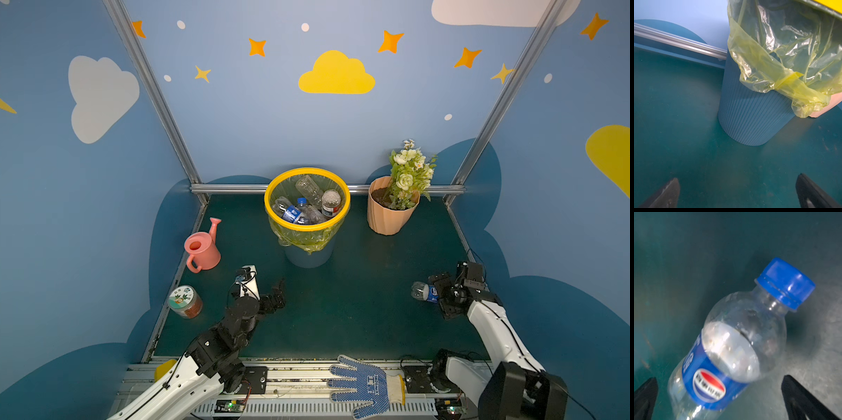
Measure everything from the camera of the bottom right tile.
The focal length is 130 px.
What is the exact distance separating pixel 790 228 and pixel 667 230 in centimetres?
13.1

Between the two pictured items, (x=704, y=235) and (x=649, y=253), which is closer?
(x=704, y=235)

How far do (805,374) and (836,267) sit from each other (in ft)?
0.285

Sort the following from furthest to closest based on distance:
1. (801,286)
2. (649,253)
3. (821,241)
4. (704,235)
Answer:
(649,253), (704,235), (821,241), (801,286)

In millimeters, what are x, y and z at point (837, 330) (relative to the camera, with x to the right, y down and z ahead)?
(75, 10, 115)

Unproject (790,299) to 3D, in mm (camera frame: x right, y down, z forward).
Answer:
(29, -9, 80)

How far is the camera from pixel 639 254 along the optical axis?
0.523 ft

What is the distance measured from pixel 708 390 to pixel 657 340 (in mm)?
143

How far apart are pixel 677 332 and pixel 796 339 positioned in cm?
14.3

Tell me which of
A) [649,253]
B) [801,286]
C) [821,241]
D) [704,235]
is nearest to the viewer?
[801,286]

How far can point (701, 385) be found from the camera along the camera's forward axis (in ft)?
0.303

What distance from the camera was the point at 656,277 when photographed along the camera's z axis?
0.159 m

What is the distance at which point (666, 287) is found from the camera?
0.516 feet

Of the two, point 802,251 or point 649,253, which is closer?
point 802,251

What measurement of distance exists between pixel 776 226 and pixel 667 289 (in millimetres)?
138

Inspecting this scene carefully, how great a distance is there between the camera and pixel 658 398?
22.0 centimetres

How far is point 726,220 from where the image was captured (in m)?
0.118

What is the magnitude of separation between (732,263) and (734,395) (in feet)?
0.352

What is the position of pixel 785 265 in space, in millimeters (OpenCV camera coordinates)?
(26, -27, 79)

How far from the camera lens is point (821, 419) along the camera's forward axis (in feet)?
0.229

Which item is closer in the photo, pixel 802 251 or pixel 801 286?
pixel 801 286

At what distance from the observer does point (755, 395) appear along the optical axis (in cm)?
15.2

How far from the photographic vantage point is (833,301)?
0.366ft
